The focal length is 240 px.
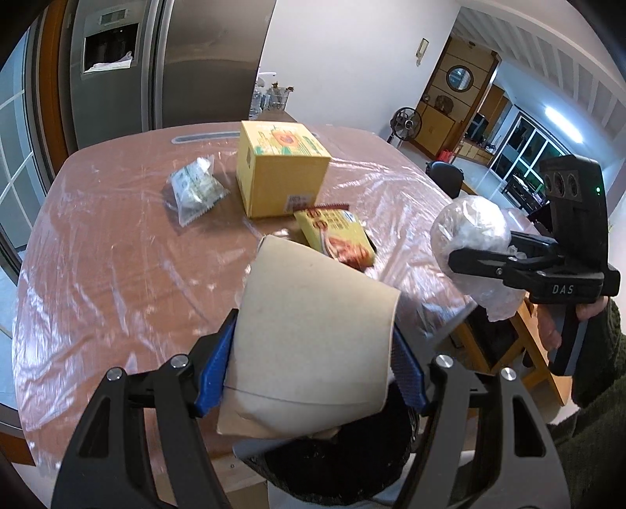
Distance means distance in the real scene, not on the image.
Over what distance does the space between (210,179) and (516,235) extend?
0.303 meters

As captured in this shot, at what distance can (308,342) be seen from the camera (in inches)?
3.33

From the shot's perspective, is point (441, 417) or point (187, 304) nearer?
point (441, 417)

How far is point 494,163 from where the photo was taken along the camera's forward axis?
4588mm

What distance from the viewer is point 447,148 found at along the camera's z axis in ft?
10.637

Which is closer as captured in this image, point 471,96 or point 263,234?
point 263,234

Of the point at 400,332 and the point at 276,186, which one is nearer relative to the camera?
the point at 400,332

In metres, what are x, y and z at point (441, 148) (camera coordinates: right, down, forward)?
(2.119, -1.736, 3.197)

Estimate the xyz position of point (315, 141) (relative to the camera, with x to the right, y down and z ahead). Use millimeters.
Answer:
(5, -117, 226)

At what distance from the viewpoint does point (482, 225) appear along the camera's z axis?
0.134 metres

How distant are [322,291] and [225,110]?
3.716ft

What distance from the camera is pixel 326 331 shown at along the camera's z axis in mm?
86

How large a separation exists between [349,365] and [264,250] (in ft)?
0.225

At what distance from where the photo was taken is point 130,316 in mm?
137

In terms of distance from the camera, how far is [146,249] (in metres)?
0.176

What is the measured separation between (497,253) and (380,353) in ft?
0.386

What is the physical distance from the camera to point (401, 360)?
8.4cm

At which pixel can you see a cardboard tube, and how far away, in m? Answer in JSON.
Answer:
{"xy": [313, 333], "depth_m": 0.086}
